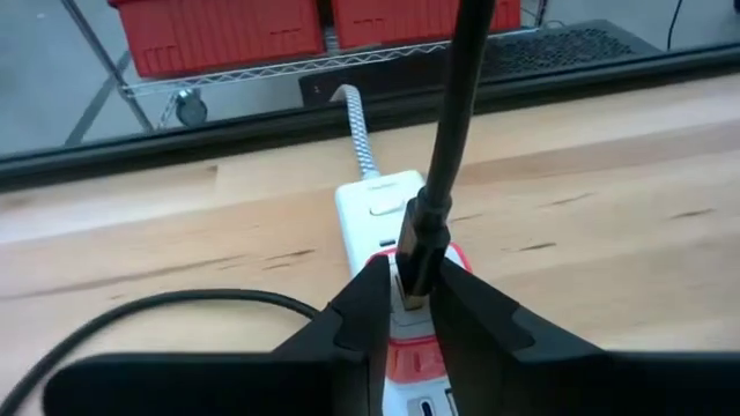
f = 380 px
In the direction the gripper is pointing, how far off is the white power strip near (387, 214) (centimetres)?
~5.4 cm

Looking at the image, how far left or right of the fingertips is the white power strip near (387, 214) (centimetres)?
0.4 cm left

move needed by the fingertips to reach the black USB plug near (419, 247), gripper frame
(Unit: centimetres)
0.1 cm right, 1.6 cm up, 1.4 cm back

